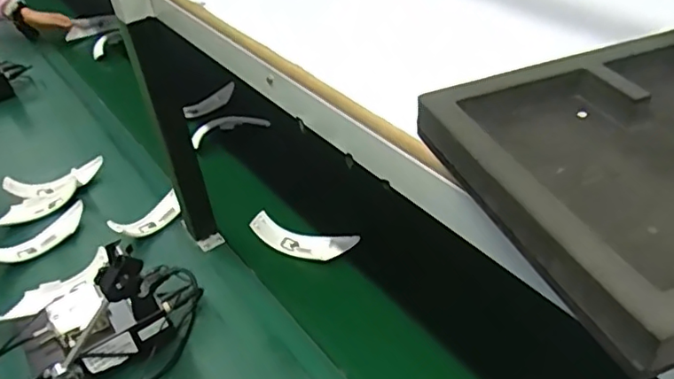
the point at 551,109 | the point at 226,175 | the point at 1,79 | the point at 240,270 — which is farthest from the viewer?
the point at 1,79

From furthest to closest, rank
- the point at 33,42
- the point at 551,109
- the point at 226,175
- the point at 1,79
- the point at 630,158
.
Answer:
the point at 33,42
the point at 1,79
the point at 226,175
the point at 551,109
the point at 630,158

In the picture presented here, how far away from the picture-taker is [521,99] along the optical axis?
1.340 feet

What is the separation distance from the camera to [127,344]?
31.23 inches

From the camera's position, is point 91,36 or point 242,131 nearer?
point 242,131

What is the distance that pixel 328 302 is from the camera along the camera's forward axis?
3.099ft

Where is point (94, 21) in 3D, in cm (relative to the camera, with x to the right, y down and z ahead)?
(-72.9, -50.5, 173.8)

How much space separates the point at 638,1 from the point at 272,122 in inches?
29.82

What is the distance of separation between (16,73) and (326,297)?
3.648 feet

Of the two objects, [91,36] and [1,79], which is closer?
[1,79]

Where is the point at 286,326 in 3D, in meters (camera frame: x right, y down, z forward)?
(-0.074, 0.203, 0.856)

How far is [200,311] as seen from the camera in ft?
2.89

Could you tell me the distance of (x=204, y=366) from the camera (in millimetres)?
816

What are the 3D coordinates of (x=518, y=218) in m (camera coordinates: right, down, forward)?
(0.096, 0.015, 0.307)

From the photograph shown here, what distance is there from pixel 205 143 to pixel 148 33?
1.549 ft

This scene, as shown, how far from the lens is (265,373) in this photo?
798 millimetres

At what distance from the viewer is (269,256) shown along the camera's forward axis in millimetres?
993

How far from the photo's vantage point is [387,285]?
3.011 ft

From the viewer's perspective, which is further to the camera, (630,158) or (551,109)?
(551,109)

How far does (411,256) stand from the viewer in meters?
0.91

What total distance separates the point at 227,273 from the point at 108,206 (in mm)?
367

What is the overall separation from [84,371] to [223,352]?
18.4 cm

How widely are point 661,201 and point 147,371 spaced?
27.25 inches
